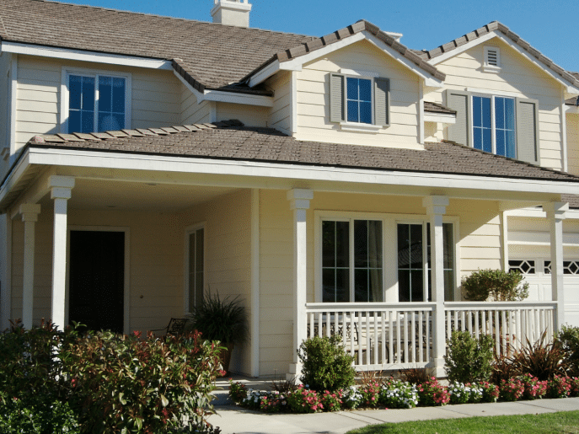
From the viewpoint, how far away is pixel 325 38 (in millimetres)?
12145

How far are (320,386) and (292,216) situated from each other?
311 centimetres

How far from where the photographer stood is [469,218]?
13546 mm

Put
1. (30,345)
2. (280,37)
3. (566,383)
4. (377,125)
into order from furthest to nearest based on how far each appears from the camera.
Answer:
1. (280,37)
2. (377,125)
3. (566,383)
4. (30,345)

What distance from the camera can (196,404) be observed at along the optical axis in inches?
215

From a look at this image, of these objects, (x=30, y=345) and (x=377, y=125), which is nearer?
(x=30, y=345)

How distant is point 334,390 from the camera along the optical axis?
9746 mm

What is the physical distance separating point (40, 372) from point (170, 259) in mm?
8496

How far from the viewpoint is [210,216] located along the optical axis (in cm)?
1326

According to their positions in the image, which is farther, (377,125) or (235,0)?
(235,0)

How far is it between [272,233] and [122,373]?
6475 millimetres

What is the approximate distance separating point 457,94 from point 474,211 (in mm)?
2591

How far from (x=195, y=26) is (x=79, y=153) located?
7.82 meters

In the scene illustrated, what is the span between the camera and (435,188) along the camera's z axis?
446 inches

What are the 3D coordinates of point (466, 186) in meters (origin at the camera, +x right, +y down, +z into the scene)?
(2.73, -0.47, 11.24)

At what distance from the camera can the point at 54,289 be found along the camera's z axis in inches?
366

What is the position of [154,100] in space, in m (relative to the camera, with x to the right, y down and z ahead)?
(-2.57, -2.22, 14.06)

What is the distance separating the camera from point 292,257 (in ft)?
38.4

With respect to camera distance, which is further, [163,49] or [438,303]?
[163,49]

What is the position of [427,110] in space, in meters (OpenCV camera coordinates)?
(2.53, -1.94, 13.35)

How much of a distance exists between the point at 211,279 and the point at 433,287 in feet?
13.1

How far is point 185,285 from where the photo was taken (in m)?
14.3

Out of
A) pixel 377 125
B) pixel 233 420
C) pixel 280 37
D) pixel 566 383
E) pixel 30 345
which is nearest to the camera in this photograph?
pixel 30 345
